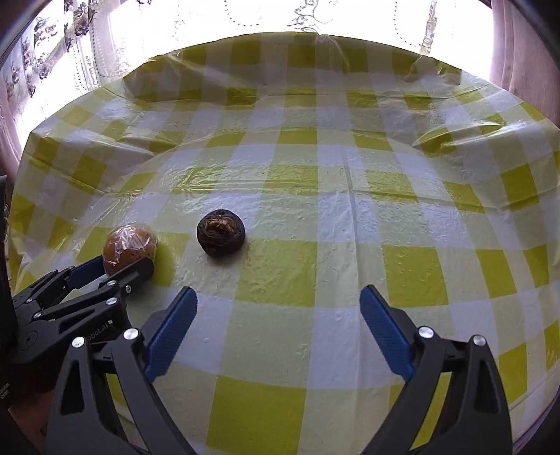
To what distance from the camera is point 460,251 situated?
152 mm

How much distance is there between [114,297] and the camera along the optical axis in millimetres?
86

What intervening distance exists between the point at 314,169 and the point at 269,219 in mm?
91

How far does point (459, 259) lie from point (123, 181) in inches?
17.49

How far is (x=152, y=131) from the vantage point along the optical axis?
317 mm

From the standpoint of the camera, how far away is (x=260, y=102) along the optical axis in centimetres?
35.1

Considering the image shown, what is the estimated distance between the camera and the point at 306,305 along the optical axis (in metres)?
0.14

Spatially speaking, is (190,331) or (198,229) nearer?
(190,331)

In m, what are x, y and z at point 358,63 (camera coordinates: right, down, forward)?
(0.160, -0.340, 0.318)

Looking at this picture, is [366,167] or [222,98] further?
[222,98]

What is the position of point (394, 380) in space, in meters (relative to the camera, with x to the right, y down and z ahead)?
(0.074, 0.096, 0.098)

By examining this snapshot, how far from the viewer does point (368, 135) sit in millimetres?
291

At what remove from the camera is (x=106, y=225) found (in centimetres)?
21.1

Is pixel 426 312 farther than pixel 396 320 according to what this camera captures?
Yes

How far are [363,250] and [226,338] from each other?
4.84 inches

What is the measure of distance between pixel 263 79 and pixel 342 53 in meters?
0.17

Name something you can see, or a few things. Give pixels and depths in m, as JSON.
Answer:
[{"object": "fruit", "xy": [129, 247], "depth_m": 0.142}]

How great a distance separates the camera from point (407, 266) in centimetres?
15.1
